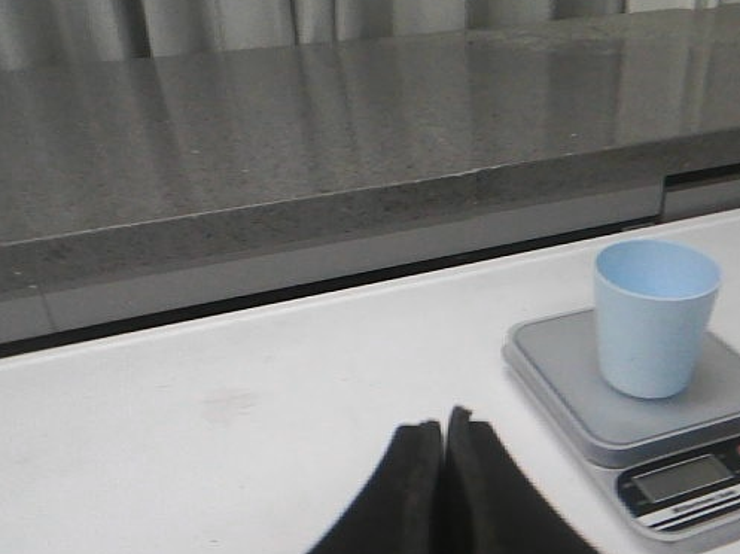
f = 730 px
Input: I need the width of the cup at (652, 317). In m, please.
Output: 0.066 metres.
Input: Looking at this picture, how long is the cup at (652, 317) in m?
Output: 0.102 metres.
